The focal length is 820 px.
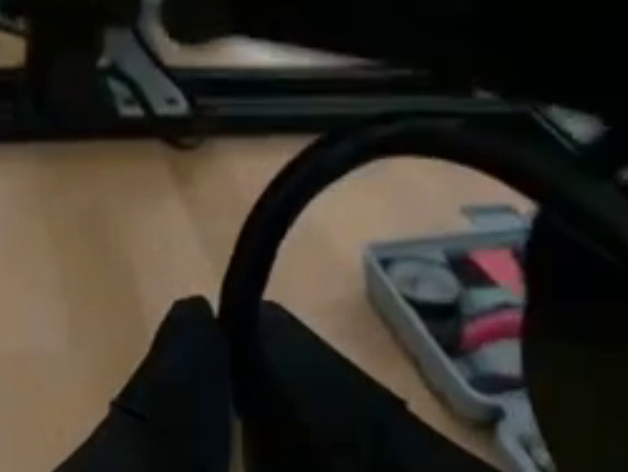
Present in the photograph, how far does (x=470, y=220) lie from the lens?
0.550m

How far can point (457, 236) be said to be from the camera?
1.710 ft

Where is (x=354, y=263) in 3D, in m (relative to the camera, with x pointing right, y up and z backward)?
(0.023, -0.017, -0.519)

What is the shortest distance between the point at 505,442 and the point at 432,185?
0.251m

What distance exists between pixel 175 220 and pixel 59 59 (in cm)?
13.9

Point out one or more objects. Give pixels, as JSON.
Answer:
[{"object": "curve", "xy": [452, 135]}]

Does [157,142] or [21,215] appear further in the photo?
[157,142]

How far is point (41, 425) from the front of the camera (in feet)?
1.196

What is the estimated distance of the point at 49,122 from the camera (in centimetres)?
54.1

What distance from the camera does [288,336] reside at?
9.3 cm

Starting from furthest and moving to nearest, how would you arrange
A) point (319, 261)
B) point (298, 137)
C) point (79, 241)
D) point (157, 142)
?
point (298, 137) → point (157, 142) → point (319, 261) → point (79, 241)

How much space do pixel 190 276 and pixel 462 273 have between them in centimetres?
15.9

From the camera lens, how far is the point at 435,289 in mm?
480

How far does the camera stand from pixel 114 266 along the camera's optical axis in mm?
463

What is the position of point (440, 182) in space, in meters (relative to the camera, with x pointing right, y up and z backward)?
(0.088, 0.039, -0.616)

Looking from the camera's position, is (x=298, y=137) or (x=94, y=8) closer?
(x=94, y=8)

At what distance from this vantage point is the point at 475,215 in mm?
555

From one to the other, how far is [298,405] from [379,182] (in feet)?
1.729
